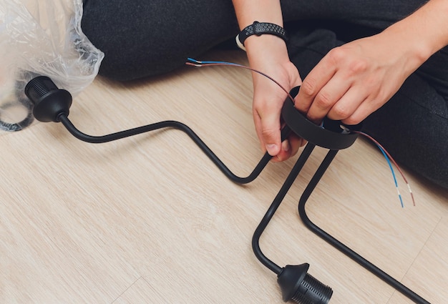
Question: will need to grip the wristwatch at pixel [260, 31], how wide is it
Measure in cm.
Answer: 1.8 cm

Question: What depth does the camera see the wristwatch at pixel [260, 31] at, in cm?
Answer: 80.5 cm

